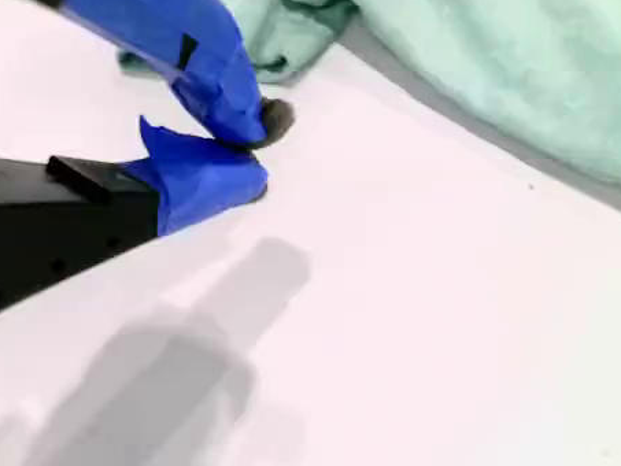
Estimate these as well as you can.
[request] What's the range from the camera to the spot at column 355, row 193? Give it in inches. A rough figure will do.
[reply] 7 in
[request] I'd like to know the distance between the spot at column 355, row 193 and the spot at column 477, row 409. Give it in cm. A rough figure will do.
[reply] 7 cm
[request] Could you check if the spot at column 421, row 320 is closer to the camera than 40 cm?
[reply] yes
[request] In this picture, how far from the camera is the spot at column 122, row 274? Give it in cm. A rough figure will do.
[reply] 18 cm
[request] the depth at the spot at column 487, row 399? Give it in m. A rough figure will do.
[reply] 0.14 m
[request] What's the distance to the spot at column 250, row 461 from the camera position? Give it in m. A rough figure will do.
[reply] 0.15 m
